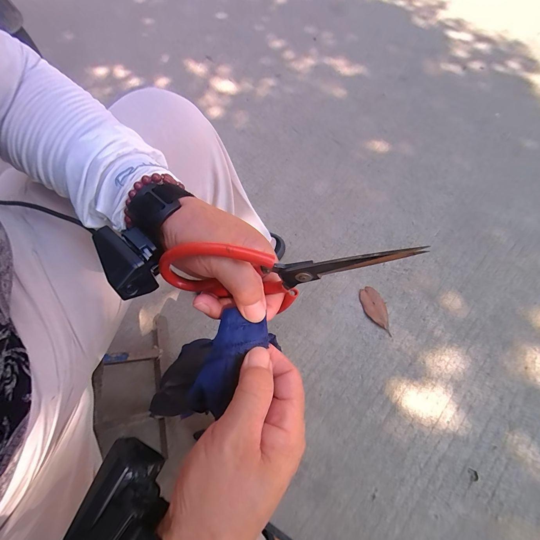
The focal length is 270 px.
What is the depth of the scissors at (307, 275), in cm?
20.5
